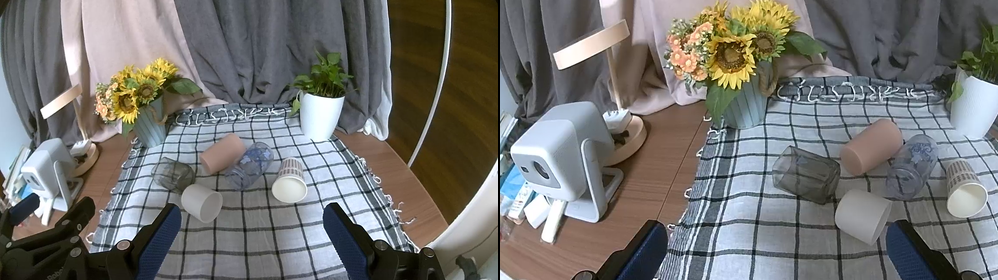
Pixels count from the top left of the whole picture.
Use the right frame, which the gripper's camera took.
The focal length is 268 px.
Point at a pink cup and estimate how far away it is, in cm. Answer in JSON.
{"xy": [871, 146], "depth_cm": 43.3}
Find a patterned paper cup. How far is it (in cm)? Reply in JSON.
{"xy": [965, 188], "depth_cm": 33.5}
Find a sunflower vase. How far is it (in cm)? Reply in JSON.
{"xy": [743, 107], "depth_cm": 55.0}
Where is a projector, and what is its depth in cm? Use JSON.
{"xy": [562, 155], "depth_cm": 30.6}
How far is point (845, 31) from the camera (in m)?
0.586
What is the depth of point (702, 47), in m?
0.400
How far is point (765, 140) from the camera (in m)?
0.553
